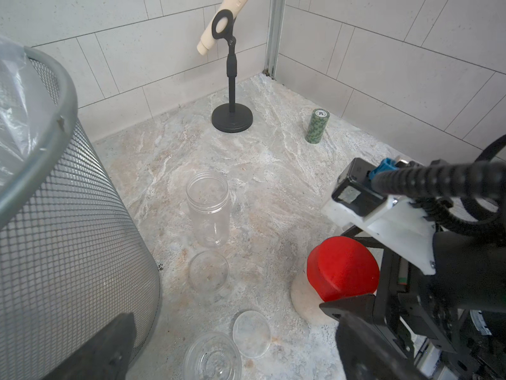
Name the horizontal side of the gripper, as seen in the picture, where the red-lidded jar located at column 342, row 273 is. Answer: Right.
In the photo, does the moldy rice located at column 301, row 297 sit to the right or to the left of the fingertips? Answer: Right.
